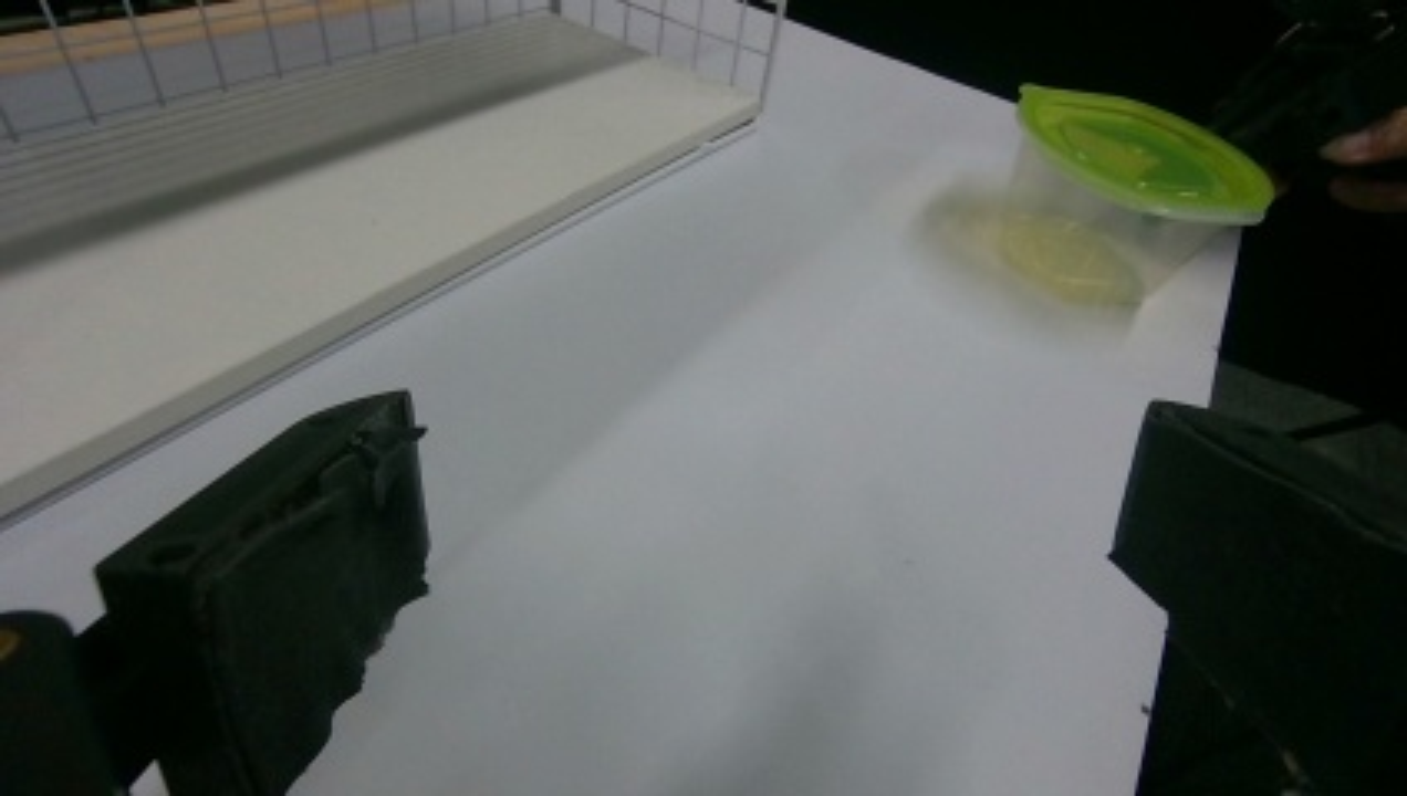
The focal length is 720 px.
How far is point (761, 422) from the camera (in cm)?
23.9
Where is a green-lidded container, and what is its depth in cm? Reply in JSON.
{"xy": [1129, 187], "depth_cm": 28.0}
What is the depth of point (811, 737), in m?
0.17
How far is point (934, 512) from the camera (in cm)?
22.2
